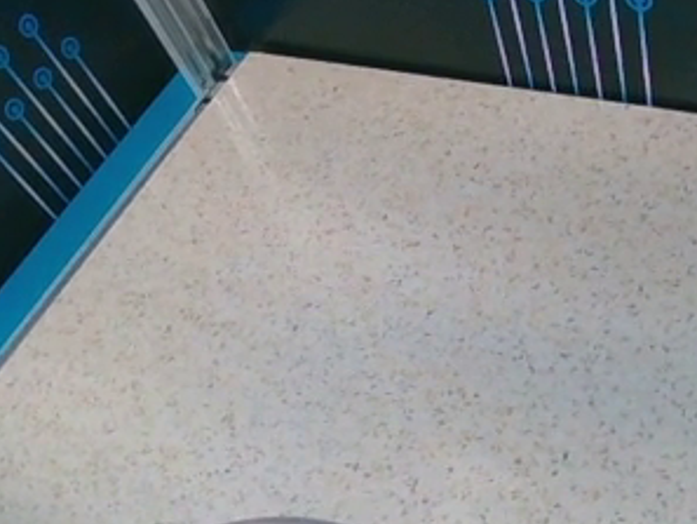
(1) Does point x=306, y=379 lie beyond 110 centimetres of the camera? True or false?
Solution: false
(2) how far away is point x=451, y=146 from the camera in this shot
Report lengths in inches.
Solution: 27.2 inches
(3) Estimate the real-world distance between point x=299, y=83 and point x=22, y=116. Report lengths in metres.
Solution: 0.232 metres
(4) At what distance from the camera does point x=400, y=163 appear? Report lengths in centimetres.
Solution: 70.0 centimetres
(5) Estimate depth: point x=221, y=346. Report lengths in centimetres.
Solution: 64.7 centimetres
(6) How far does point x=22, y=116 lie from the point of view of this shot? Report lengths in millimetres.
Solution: 772 millimetres
